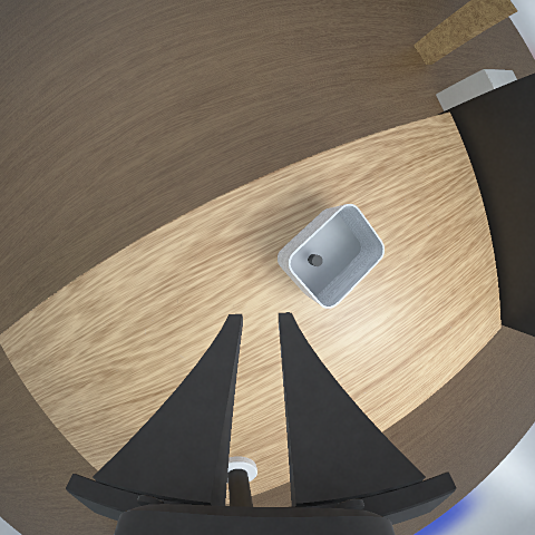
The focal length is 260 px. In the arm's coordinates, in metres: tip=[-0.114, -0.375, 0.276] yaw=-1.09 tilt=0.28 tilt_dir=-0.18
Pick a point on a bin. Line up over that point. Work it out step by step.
Bin: pixel (339, 252)
Spot straight below the gripper: (233, 260)
Gap right in the picture: about 0.183 m
Gap up in the picture: about 0.004 m
Picture right, in the arm's axes = (cos(yaw), sin(yaw)) = (cos(-1.09), sin(-1.09)) = (0.462, -0.887)
Picture up, in the arm's axes = (-sin(yaw), cos(yaw)) = (0.887, 0.462)
Move = gap right * picture right + gap up * picture up = 0.183 * (0.462, -0.887) + 0.004 * (0.887, 0.462) = (0.088, -0.160) m
Goal = tip + move = (-0.114, -0.375) + (0.088, -0.160) = (-0.026, -0.535) m
Length of the move = sqrt(0.088^2 + (-0.160)^2) = 0.183 m
Already lined up (within 0.02 m)? 0.183 >= 0.02, so no
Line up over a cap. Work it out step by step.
Cap: pixel (314, 260)
Spot straight below the gripper: (233, 260)
Gap right in the picture: about 0.128 m
Gap up in the picture: about -0.005 m
Picture right, in the arm's axes = (cos(yaw), sin(yaw)) = (cos(-1.09), sin(-1.09)) = (0.462, -0.887)
Picture up, in the arm's axes = (-sin(yaw), cos(yaw)) = (0.887, 0.462)
Move = gap right * picture right + gap up * picture up = 0.128 * (0.462, -0.887) + (-0.005) * (0.887, 0.462) = (0.055, -0.116) m
Goal = tip + move = (-0.114, -0.375) + (0.055, -0.116) = (-0.059, -0.491) m
Length of the move = sqrt(0.055^2 + (-0.116)^2) = 0.128 m
Already lined up (within 0.02 m)? 0.128 >= 0.02, so no
